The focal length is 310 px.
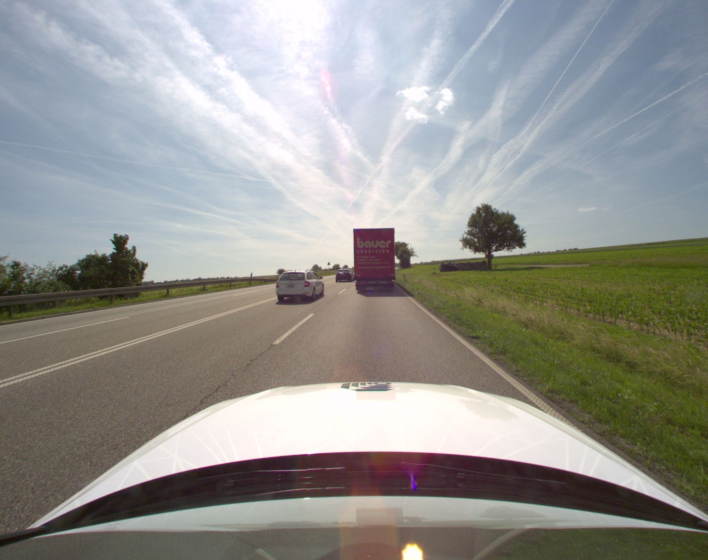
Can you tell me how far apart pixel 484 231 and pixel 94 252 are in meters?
50.9

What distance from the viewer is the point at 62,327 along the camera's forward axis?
9413 millimetres

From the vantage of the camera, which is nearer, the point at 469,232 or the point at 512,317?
the point at 512,317

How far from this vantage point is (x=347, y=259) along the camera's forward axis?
738 inches

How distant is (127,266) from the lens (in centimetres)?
1884

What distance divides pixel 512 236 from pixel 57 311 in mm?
55168

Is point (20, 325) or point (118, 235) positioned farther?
point (118, 235)

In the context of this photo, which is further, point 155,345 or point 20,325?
point 20,325

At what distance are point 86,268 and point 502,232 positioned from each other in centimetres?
5113

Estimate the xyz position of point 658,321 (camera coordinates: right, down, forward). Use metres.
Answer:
(10.18, 1.36, 10.02)

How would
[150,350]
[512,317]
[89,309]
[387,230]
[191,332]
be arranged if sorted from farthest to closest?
[387,230]
[89,309]
[512,317]
[191,332]
[150,350]

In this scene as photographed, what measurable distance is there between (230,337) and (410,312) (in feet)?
18.6

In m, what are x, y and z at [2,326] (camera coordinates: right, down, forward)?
(-10.87, 1.41, 9.92)

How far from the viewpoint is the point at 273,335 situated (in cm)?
718

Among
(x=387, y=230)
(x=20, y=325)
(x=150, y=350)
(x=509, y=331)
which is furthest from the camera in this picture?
(x=387, y=230)

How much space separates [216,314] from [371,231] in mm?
10432

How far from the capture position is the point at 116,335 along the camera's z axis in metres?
7.82

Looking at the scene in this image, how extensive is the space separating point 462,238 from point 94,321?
52.8m

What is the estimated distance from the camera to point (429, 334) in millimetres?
6845

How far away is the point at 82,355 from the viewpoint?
19.4 ft

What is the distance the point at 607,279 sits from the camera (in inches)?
882

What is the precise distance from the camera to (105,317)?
1130cm

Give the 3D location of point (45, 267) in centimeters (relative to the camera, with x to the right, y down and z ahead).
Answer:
(-1542, -64, 1582)
